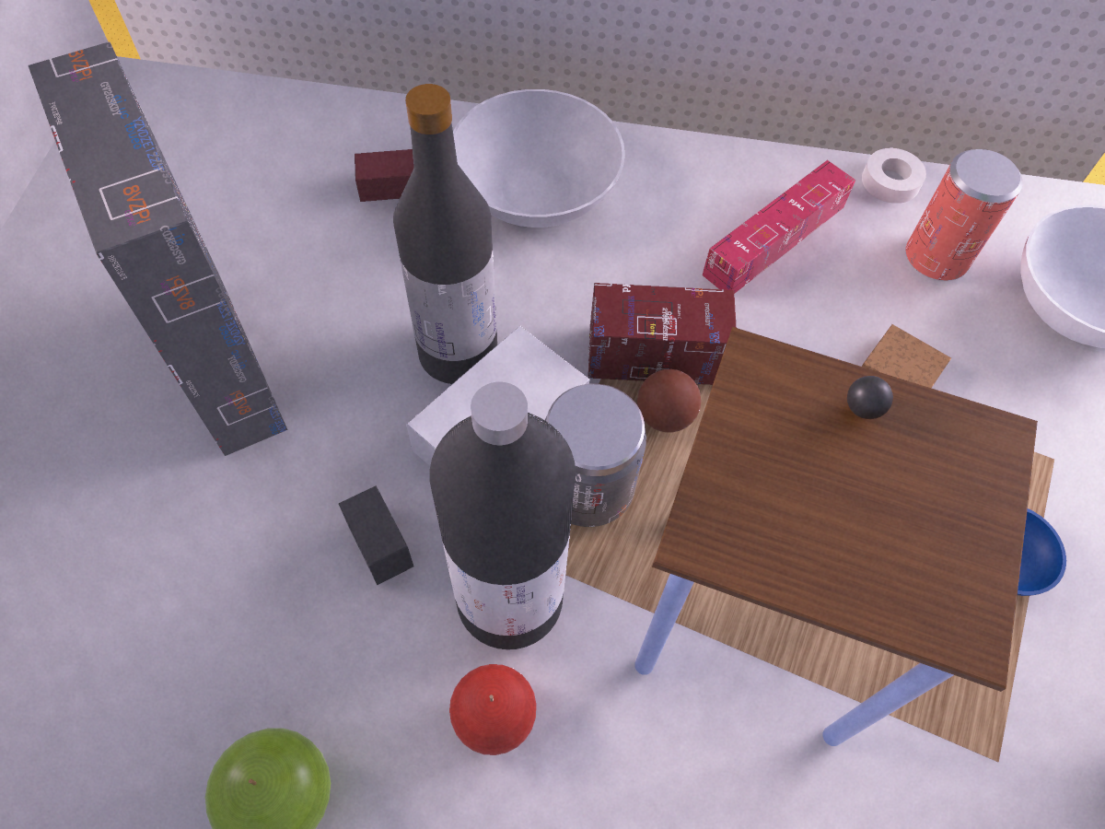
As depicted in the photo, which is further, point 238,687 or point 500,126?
point 500,126

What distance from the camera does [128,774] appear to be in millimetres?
672

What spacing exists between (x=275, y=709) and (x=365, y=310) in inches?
14.99

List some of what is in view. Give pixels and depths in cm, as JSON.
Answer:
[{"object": "can", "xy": [963, 214], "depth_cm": 83.9}, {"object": "jar", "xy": [600, 449], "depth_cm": 69.0}]

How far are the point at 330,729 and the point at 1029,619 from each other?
0.57m

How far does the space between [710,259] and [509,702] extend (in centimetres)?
47.1

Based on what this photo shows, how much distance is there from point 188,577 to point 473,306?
32.6 cm

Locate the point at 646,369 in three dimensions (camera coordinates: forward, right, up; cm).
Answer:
(83.5, 8.7, 4.1)

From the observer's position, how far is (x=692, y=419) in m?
0.80

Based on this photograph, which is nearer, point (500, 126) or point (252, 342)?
point (252, 342)

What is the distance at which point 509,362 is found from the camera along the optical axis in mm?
800

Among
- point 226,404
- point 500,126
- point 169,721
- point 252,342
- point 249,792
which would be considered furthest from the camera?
point 500,126

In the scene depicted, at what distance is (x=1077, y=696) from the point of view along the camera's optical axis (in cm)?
71.6

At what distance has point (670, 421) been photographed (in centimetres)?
78.8

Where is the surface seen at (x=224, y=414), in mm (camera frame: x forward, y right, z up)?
(755, -274, 0)

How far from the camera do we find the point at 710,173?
988mm

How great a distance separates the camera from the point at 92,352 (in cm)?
85.5

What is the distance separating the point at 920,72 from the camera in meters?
1.00
